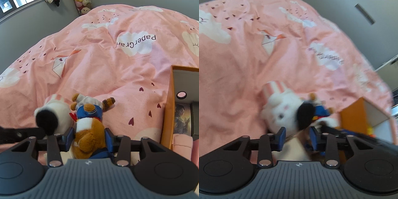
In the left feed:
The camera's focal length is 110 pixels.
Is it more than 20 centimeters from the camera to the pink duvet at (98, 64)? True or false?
true
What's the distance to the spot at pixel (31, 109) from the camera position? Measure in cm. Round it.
25 centimeters
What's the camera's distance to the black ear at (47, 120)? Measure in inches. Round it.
6 inches
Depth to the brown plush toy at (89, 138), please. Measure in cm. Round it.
12 centimeters
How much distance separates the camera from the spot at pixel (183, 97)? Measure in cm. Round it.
19 centimeters
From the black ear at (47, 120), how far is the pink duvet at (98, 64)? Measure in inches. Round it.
9 inches
